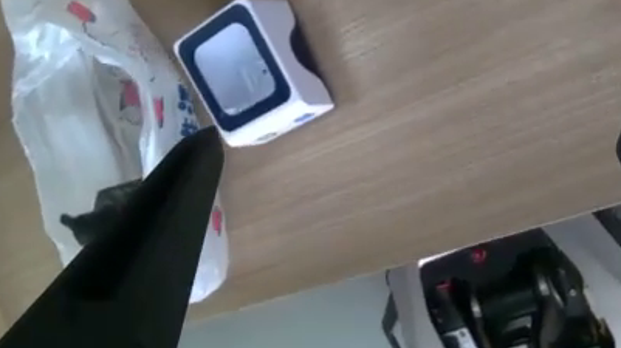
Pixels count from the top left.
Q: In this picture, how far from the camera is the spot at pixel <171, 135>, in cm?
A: 51.1 cm
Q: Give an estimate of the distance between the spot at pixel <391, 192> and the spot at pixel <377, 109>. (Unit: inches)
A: 3.0 in
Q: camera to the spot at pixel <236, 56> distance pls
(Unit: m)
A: 0.447 m
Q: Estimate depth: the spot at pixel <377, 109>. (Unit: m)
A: 0.448 m
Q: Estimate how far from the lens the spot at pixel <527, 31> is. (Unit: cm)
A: 37.7 cm
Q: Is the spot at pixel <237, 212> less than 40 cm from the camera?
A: no
